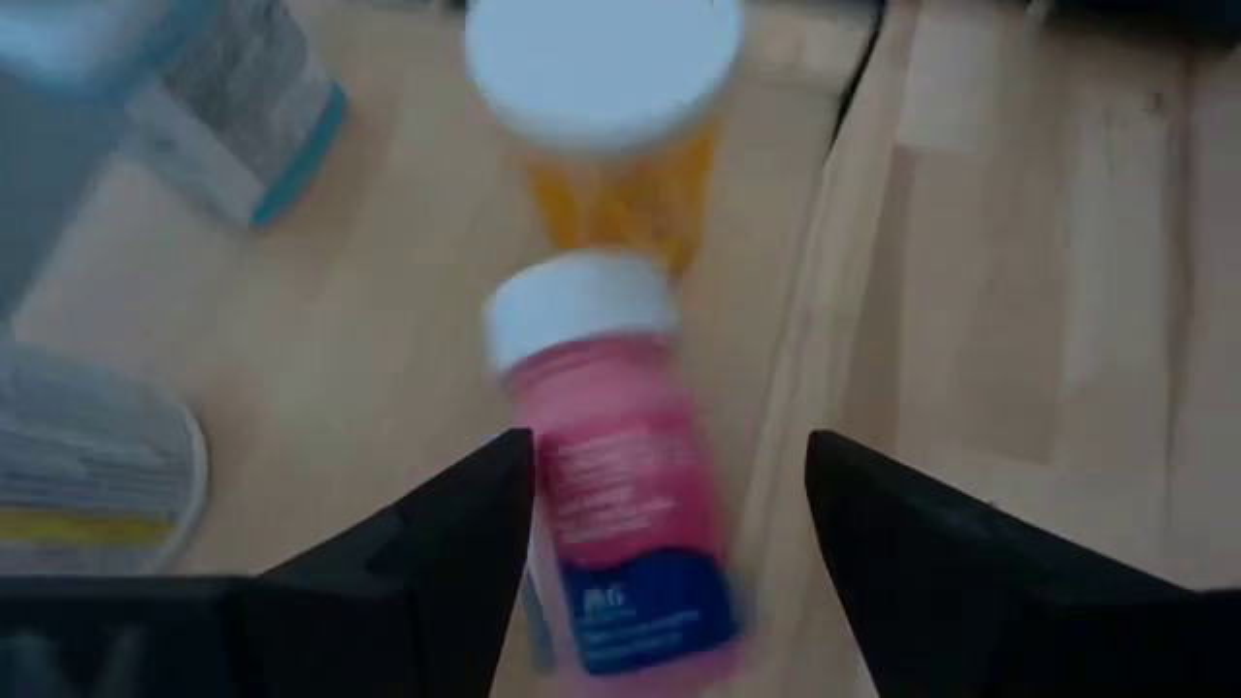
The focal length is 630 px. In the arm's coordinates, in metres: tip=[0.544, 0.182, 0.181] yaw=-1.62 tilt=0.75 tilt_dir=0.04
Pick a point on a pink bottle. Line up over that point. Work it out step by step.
Pink bottle: at (617, 475)
Where the gripper would land: (682, 464)
Error right in the picture ≈ -0.011 m
Error up in the picture ≈ -0.004 m
Picture right, in the arm's axes = (cos(yaw), sin(yaw)) = (cos(-1.62), sin(-1.62)) = (-0.049, -0.999)
Picture up, in the arm's axes = (-sin(yaw), cos(yaw)) = (0.999, -0.049)
Move = error right × picture right + error up × picture up = -0.011 × (-0.049, -0.999) + (-0.004) × (0.999, -0.049) = (-0.003, 0.011) m
New position = tip + move = (0.544, 0.182) + (-0.003, 0.011) = (0.541, 0.193) m
Distance to move = √((-0.003)² + 0.011²) = 0.011 m
Lined up before the move (within 0.02 m)? 0.011 < 0.02, so yes
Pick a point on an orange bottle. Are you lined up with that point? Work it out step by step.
Orange bottle: at (605, 117)
Where the gripper would land: (682, 464)
Error right in the picture ≈ -0.009 m
Error up in the picture ≈ 0.043 m
Picture right, in the arm's axes = (cos(yaw), sin(yaw)) = (cos(-1.62), sin(-1.62)) = (-0.049, -0.999)
Picture up, in the arm's axes = (-sin(yaw), cos(yaw)) = (0.999, -0.049)
Move = error right × picture right + error up × picture up = -0.009 × (-0.049, -0.999) + 0.043 × (0.999, -0.049) = (0.043, 0.007) m
New position = tip + move = (0.544, 0.182) + (0.043, 0.007) = (0.587, 0.189) m
Distance to move = √(0.043² + 0.007²) = 0.044 m
Lined up (within 0.02 m)? 0.044 ≥ 0.02, so no
